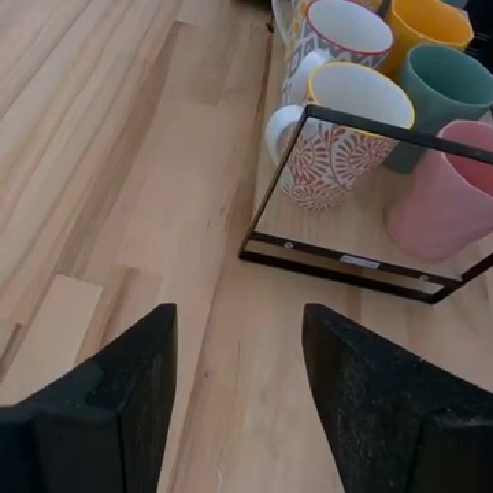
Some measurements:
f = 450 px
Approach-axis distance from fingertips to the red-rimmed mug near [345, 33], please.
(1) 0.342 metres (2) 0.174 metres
(1) 0.342 metres
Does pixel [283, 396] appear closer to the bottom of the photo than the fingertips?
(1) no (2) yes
(2) yes
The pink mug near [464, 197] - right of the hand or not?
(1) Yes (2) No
(1) Yes
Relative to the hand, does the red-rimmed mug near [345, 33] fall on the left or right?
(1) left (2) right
(2) right
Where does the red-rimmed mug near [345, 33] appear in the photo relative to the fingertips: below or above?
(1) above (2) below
(1) above
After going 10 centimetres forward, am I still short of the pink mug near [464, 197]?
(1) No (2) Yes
(2) Yes
